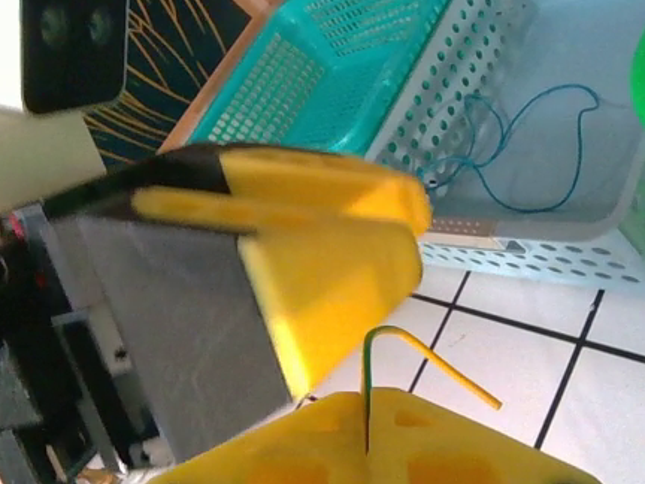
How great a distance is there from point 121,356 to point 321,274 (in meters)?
0.051

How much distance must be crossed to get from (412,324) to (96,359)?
308 mm

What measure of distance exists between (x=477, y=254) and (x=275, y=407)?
26.0 cm

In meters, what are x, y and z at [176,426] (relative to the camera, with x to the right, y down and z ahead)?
(-0.030, 0.038, 0.126)

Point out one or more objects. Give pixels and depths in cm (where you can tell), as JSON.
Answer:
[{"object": "thin blue wire", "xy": [532, 156]}, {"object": "yellow wire", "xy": [429, 357]}, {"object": "pale grey basket", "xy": [577, 21], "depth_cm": 45.8}]

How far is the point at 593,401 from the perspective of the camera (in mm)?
297

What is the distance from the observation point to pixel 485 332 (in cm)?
37.0

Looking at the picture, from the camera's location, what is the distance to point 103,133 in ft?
2.400

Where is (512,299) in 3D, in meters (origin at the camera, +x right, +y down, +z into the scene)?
(0.120, 0.036, 0.367)

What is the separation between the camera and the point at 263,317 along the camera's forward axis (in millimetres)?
113

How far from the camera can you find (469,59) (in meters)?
0.465

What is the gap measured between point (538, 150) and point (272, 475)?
38.8 centimetres

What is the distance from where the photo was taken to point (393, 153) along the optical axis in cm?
42.9

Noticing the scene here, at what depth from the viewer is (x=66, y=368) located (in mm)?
136

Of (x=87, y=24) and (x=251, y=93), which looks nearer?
(x=87, y=24)

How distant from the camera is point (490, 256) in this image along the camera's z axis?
34.9cm

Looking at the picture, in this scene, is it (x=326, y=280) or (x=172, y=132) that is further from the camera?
(x=172, y=132)

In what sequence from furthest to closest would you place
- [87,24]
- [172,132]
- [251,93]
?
1. [172,132]
2. [251,93]
3. [87,24]
